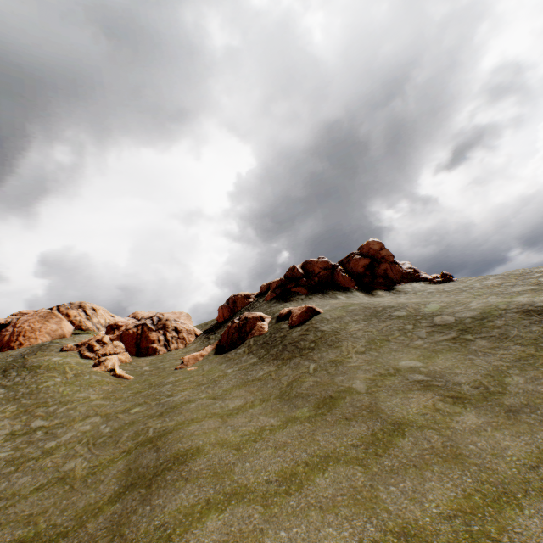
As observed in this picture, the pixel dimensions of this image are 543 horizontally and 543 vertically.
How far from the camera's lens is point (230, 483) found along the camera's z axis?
26.5 ft

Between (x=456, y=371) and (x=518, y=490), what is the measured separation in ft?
22.1

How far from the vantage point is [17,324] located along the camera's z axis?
35875 millimetres

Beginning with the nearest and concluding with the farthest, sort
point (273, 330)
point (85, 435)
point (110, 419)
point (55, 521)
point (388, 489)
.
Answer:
point (388, 489) → point (55, 521) → point (85, 435) → point (110, 419) → point (273, 330)

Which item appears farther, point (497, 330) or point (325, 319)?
point (325, 319)

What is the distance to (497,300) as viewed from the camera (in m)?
18.1

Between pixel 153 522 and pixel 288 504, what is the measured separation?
141 inches

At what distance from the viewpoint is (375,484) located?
7.15 meters

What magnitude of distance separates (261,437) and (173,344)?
29483mm

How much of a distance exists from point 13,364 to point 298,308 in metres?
26.7

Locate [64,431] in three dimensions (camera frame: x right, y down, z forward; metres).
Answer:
(-11.63, 9.01, 15.29)

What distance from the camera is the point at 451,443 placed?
8.25 m

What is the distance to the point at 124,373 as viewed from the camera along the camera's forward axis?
84.8 ft

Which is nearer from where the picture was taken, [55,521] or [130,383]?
[55,521]

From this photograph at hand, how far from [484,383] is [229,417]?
11130 mm

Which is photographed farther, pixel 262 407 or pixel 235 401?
pixel 235 401

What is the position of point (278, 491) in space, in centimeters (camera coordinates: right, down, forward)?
(20, 601, 741)

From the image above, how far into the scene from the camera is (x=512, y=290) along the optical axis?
24484mm

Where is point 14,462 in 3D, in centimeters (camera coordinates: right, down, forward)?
(-1211, 903, 1281)

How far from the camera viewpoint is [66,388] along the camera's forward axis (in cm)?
2130

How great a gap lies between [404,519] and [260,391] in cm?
1009

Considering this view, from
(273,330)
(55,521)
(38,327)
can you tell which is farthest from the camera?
(38,327)

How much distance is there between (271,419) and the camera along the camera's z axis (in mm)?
11875
